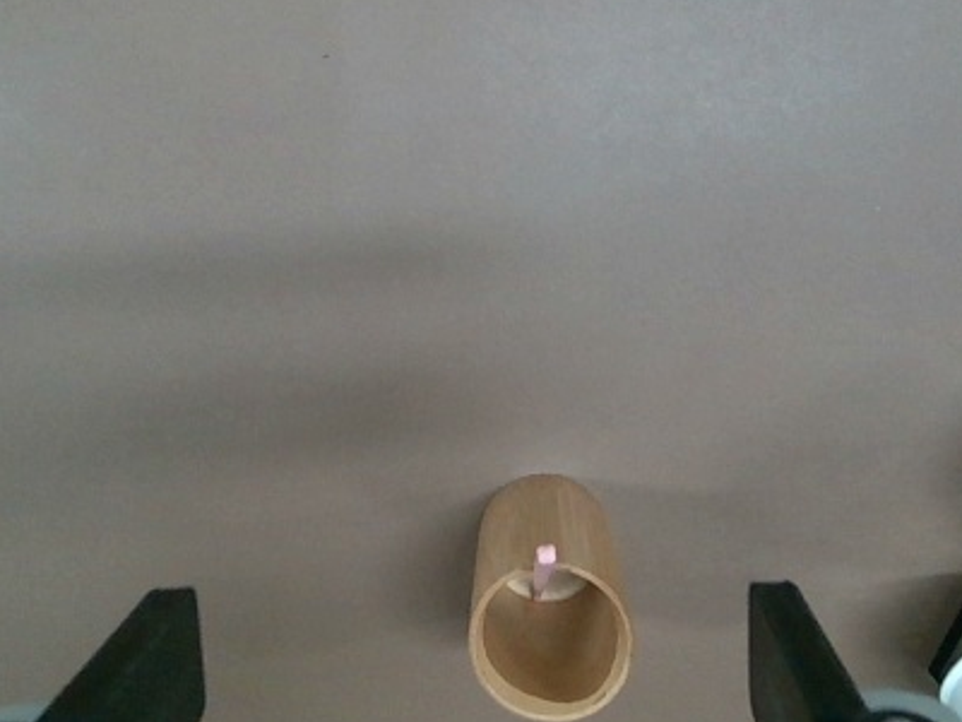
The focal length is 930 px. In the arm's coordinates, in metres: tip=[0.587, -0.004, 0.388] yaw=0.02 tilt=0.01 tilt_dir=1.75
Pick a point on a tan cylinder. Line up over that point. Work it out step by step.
Tan cylinder: pixel (551, 643)
Where the gripper would land: (516, 288)
Gap right in the picture ~ 0.018 m
Gap up in the picture ~ -0.189 m
Picture right, in the arm's axes = (cos(yaw), sin(yaw)) = (cos(0.02), sin(0.02)) = (1.000, 0.020)
Picture up, in the arm's axes = (-sin(yaw), cos(yaw)) = (-0.020, 1.000)
Move = gap right * picture right + gap up * picture up = 0.018 * (1.000, 0.020) + (-0.189) * (-0.020, 1.000) = (0.022, -0.189) m
Goal = tip + move = (0.587, -0.004) + (0.022, -0.189) = (0.609, -0.193) m
Distance to move = sqrt(0.022**2 + (-0.189)**2) = 0.190 m
Lined up before moving (within 0.02 m)? 0.190 >= 0.02, so no
